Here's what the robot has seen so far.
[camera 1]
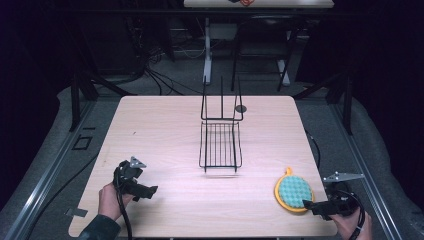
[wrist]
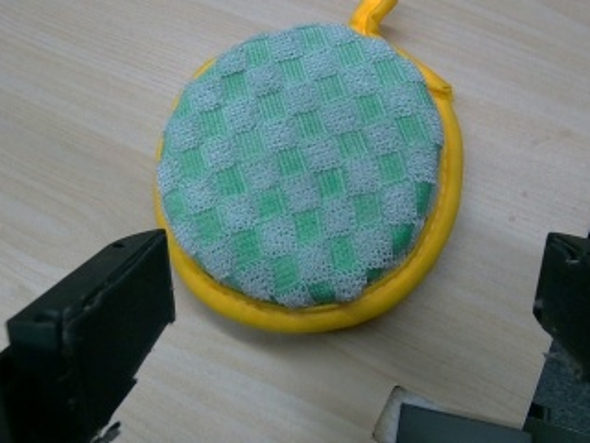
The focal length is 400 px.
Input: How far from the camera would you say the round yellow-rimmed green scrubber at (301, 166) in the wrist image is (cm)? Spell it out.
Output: fourteen centimetres
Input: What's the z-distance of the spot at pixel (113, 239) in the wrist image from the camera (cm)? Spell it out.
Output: eighteen centimetres
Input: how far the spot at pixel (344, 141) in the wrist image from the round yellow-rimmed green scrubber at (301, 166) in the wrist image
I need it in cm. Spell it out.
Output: two centimetres
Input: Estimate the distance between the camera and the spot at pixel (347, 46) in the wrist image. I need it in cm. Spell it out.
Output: fifteen centimetres
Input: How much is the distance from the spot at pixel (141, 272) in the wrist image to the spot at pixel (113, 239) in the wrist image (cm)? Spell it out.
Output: eleven centimetres
